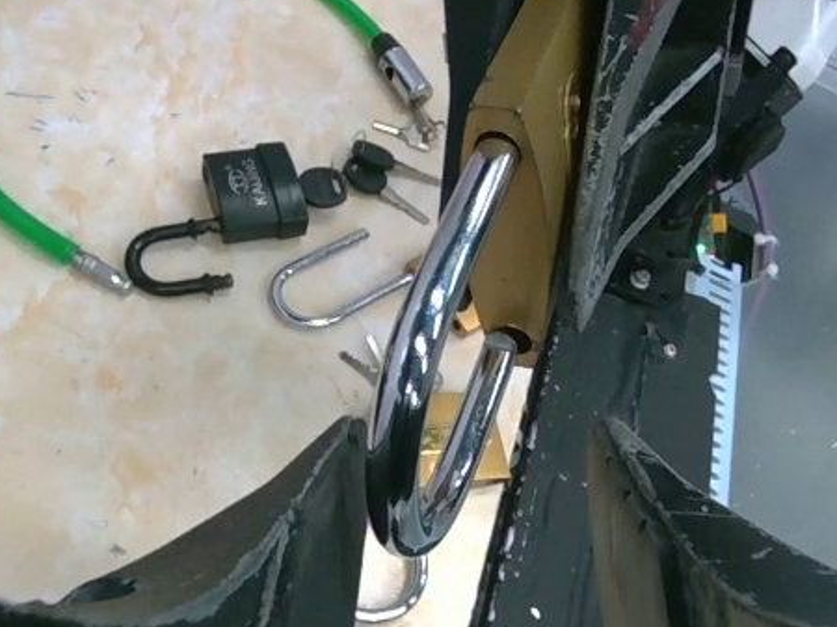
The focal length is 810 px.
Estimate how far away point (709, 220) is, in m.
0.605
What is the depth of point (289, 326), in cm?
44.2
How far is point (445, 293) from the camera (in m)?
0.125
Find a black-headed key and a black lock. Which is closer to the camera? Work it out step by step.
Black-headed key: at (369, 179), depth ≈ 50.6 cm
Black lock: at (248, 175), depth ≈ 45.1 cm
Comparison: 45.1 < 50.6
Answer: black lock
